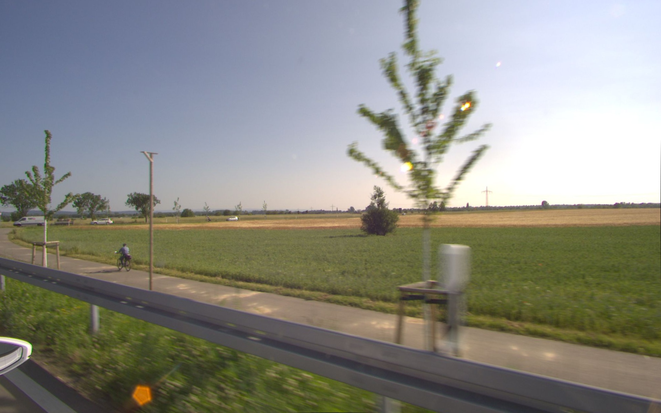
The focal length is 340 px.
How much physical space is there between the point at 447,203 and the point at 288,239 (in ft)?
116

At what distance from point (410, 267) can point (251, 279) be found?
28.8 feet

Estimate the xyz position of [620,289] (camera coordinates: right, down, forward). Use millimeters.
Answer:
(11080, 2835, 12918)

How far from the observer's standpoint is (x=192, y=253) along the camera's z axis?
2719 centimetres

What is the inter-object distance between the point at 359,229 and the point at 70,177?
4444 centimetres

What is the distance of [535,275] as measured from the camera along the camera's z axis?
50.5 ft

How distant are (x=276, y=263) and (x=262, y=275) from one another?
4.01 m

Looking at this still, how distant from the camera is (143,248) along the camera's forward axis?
31954 mm

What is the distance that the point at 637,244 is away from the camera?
2849 centimetres

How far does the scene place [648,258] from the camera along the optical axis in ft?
67.5

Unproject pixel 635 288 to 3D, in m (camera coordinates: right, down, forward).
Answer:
(11.48, 2.75, 12.74)

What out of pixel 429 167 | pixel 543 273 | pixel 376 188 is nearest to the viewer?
pixel 429 167

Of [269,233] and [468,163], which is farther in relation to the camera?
[269,233]

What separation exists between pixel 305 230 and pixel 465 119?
50197 millimetres

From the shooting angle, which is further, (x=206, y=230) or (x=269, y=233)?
(x=206, y=230)

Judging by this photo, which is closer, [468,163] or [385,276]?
[468,163]

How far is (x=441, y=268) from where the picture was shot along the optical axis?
18.7 meters

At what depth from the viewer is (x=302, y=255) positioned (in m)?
24.6

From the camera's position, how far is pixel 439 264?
19239 millimetres

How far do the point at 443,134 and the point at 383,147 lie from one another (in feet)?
2.59

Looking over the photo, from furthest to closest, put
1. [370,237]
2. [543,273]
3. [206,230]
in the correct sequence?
[206,230] → [370,237] → [543,273]

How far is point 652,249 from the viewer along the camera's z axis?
82.1 ft

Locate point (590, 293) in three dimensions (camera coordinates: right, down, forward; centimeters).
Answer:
(982, 292, 1279)
